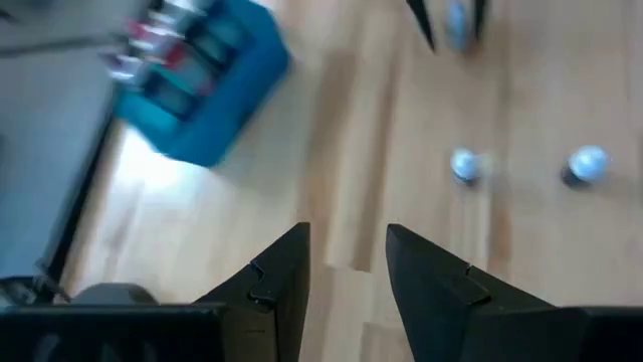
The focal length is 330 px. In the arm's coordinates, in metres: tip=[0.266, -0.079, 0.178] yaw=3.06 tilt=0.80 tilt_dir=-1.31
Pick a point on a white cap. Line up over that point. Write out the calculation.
White cap: pixel (590, 159)
Where the gripper would land: (408, 288)
Gap right in the picture ≈ 0.130 m
Gap up in the picture ≈ 0.074 m
Picture right, in the arm's axes = (cos(yaw), sin(yaw)) = (cos(3.06), sin(3.06)) = (-0.997, 0.082)
Picture up, in the arm's axes = (-sin(yaw), cos(yaw)) = (-0.082, -0.997)
Move = gap right · picture right + gap up · picture up = 0.130 · (-0.997, 0.082) + 0.074 · (-0.082, -0.997) = (-0.136, -0.063) m
Target = tip + move = (0.266, -0.079) + (-0.136, -0.063) = (0.130, -0.142) m
Length of the move = √((-0.136)² + (-0.063)²) = 0.150 m
Lined up before the move (within 0.02 m)? 0.150 ≥ 0.02, so no
